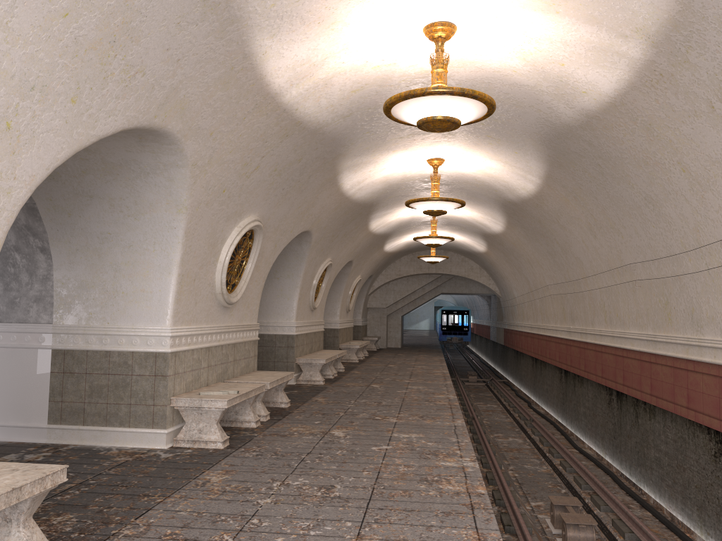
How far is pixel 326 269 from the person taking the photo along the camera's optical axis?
1433 cm

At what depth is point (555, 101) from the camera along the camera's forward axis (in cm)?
677

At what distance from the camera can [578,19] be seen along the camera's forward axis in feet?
16.5

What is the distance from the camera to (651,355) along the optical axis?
8289 mm

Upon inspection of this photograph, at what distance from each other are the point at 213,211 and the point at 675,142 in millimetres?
4652

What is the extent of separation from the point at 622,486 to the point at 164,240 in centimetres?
712

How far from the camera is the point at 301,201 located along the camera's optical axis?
30.8ft

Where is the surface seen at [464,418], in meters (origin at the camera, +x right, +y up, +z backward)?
(2.47, -3.53, -14.86)

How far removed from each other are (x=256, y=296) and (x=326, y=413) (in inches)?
80.9

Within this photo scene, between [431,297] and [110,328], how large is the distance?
21302 mm

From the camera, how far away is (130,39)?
3.97m

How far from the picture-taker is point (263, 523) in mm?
4168

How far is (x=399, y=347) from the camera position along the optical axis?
27041 millimetres

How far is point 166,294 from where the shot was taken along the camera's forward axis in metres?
6.47

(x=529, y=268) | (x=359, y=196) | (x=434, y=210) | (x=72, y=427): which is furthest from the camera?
(x=529, y=268)

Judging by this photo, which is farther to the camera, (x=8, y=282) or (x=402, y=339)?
(x=402, y=339)

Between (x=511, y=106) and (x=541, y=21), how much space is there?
212 cm

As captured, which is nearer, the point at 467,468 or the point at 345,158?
the point at 467,468

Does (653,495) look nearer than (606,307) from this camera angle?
Yes

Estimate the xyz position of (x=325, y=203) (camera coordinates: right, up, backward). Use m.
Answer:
(-0.60, 1.13, -10.51)

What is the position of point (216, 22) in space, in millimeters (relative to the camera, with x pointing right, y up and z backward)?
(-1030, 1768, -4447)

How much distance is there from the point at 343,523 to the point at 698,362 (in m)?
4.70

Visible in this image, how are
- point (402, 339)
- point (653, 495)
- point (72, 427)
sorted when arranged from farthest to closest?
point (402, 339)
point (653, 495)
point (72, 427)
